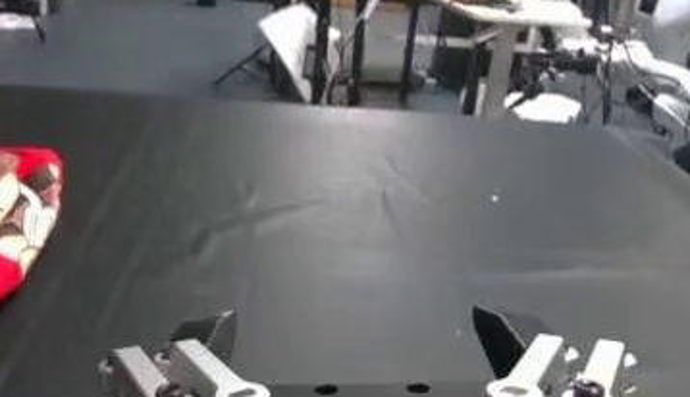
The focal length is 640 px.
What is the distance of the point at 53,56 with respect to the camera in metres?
3.817

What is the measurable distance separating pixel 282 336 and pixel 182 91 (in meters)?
3.272

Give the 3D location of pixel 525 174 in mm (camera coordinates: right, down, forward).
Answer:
(190, -26, 675)

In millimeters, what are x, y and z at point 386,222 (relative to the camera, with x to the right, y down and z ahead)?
(35, 20, 549)

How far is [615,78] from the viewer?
1.644 metres

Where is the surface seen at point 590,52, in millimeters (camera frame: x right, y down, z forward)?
(633, -376, 1634)

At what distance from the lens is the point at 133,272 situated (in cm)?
44.6

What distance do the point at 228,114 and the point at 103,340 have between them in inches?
16.27

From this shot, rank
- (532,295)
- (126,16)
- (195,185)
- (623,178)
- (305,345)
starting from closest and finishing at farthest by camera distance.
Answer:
(305,345)
(532,295)
(195,185)
(623,178)
(126,16)

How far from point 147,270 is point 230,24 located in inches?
199.12

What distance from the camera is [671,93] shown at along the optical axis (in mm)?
1655

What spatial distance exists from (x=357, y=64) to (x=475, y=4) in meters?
0.758

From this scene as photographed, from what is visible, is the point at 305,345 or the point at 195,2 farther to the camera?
the point at 195,2

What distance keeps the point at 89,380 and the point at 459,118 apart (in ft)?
1.917

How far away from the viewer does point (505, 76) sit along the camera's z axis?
1.862m

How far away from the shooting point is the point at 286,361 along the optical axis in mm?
380

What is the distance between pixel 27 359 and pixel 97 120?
0.398m

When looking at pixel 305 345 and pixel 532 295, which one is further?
pixel 532 295

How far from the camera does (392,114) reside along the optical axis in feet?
2.652

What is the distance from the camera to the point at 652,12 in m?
1.847

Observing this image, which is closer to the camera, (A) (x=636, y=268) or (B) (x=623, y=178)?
(A) (x=636, y=268)

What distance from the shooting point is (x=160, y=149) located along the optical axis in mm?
645

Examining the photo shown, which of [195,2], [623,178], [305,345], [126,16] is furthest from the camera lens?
[195,2]
